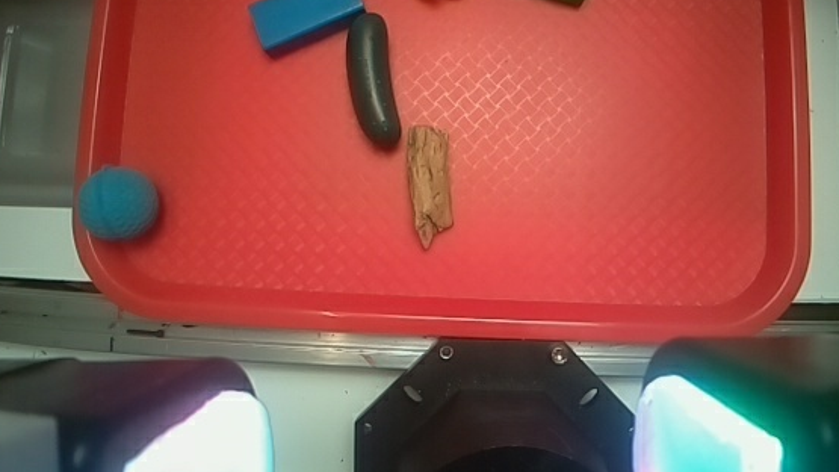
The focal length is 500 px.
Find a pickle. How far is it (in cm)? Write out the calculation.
Location: (372, 79)
Edges: (361, 14), (380, 147)
Size in pixels = sqrt((380 - 361)**2 + (147 - 14)**2) = 134 px
True size ~ 7.7 cm
Distance = focal length * true size / size in pixels = 500 * 7.7 / 134 = 28.7 cm
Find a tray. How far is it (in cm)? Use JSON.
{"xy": [628, 300], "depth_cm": 28.8}
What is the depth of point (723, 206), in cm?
29.3
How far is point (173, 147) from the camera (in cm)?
29.7
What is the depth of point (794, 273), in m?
0.272
